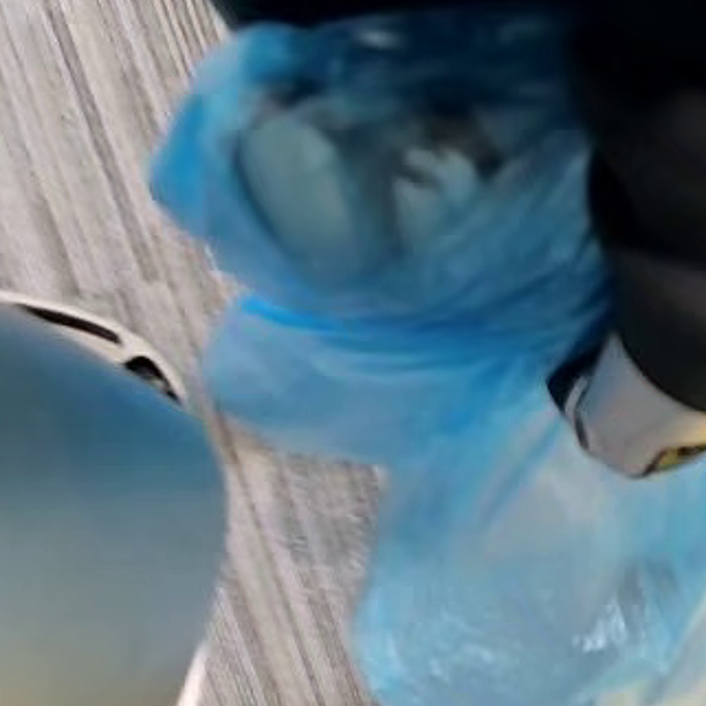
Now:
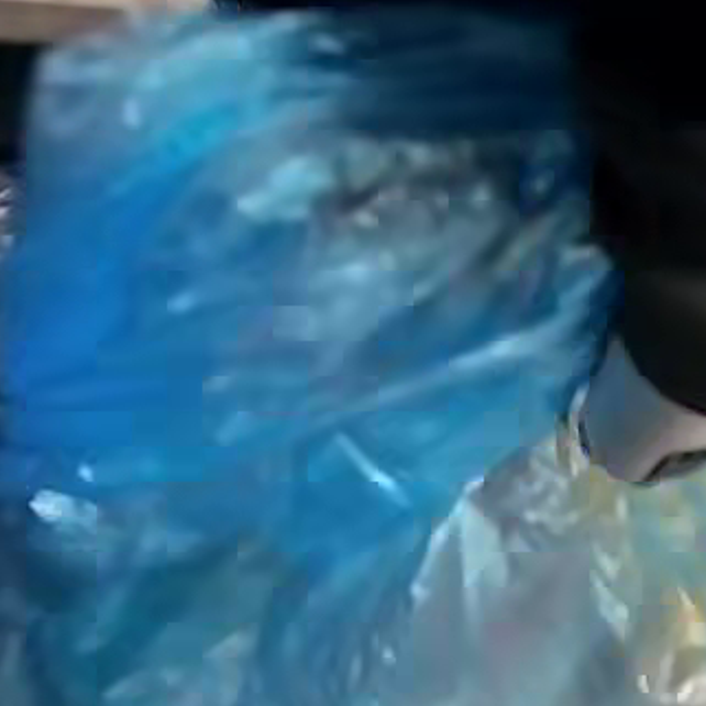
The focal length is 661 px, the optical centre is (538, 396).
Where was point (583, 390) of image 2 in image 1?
moved
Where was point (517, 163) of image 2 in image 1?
moved
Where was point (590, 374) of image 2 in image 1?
moved
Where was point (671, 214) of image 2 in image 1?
on the gripper
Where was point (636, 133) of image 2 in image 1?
on the gripper
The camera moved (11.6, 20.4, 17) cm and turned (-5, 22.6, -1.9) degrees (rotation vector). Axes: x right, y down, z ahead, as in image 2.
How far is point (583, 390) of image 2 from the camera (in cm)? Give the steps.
Match in image 1: it moved, so can't triangulate
Depth ≈ 10.5 cm
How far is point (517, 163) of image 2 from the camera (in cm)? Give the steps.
Match in image 1: it moved, so can't triangulate
Depth ≈ 8.3 cm
